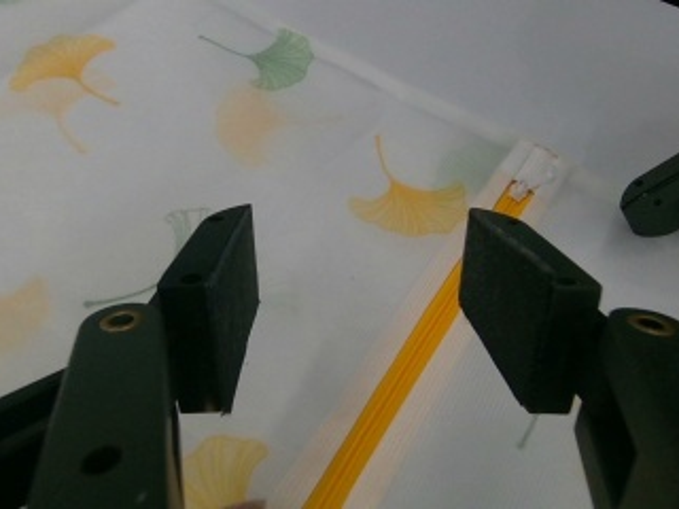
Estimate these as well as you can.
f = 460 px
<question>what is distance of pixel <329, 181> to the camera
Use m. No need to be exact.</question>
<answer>Looks like 0.20 m.</answer>
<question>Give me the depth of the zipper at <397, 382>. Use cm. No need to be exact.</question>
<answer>16 cm from the camera.</answer>
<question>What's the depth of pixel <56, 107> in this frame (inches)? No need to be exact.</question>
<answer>Roughly 9 in.</answer>
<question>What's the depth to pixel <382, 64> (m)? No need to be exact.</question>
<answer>About 0.25 m.</answer>
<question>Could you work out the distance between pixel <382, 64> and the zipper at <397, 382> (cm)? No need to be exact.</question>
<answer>Straight line: 18 cm.</answer>
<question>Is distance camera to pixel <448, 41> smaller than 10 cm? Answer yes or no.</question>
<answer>no</answer>
